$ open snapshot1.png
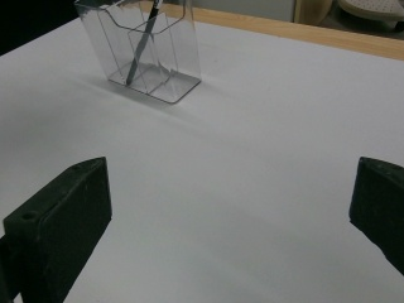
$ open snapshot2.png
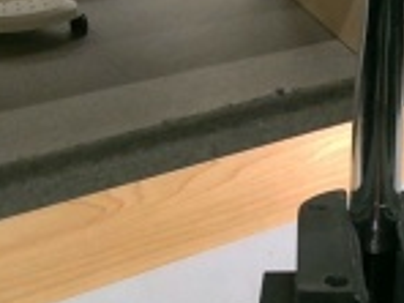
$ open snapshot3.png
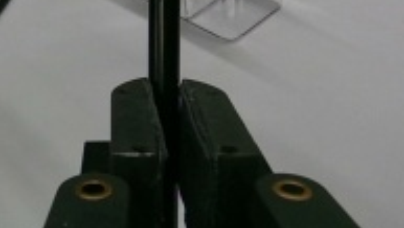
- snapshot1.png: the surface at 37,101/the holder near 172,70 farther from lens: the surface at 37,101
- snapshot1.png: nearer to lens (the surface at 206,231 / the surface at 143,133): the surface at 206,231
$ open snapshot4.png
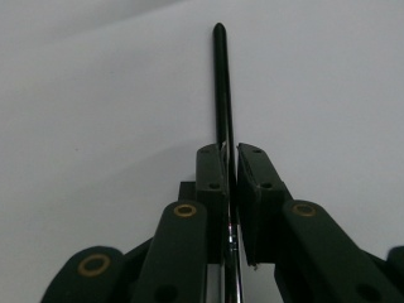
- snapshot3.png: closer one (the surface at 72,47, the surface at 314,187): the surface at 314,187
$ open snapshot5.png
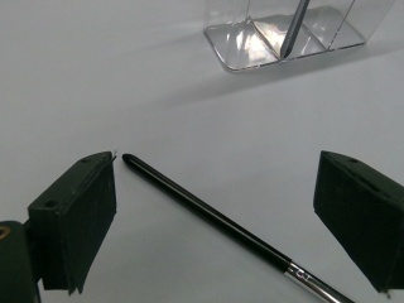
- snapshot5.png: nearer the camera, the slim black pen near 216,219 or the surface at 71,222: the surface at 71,222
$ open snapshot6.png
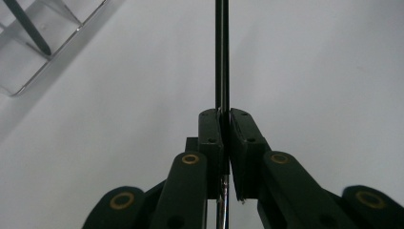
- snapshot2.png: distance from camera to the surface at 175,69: 1700 millimetres
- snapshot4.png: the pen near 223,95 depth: 130 millimetres
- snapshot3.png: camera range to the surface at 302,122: 271 millimetres
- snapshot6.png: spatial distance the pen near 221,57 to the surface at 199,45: 99 millimetres
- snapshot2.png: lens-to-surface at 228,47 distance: 1794 millimetres
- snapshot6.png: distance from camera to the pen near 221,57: 90 millimetres
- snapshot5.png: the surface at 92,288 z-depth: 122 millimetres
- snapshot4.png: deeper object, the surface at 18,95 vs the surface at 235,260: the surface at 18,95
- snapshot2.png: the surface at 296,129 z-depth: 1469 millimetres
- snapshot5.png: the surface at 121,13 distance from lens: 239 millimetres
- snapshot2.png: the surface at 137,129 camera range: 1491 millimetres
